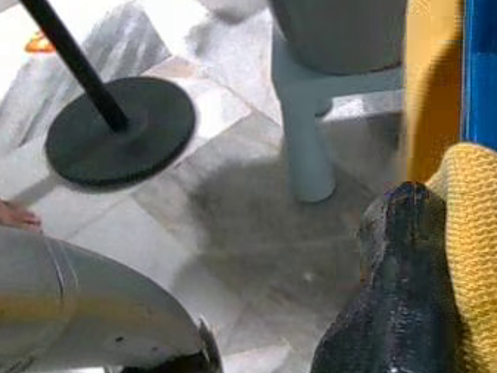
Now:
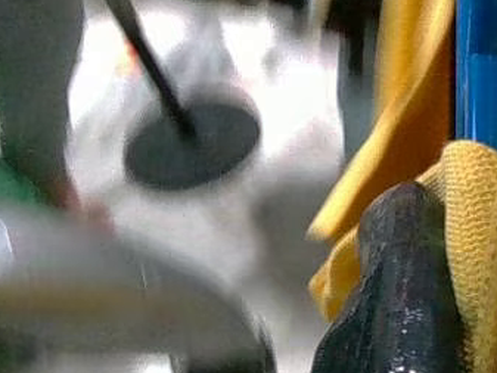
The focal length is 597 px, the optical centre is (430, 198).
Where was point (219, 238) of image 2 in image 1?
[154, 231]
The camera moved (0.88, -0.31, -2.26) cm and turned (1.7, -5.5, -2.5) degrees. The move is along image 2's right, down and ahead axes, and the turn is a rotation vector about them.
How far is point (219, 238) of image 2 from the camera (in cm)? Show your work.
In image 1: (154, 231)
Lens distortion: small
Corrected for the turn = (154, 231) rotated by (-1.7, 5.5, 2.5) degrees = (219, 237)
Shift in y = 237 - 238 = -1 px, too small to triangulate
Estimated depth ≈ 111.8 cm
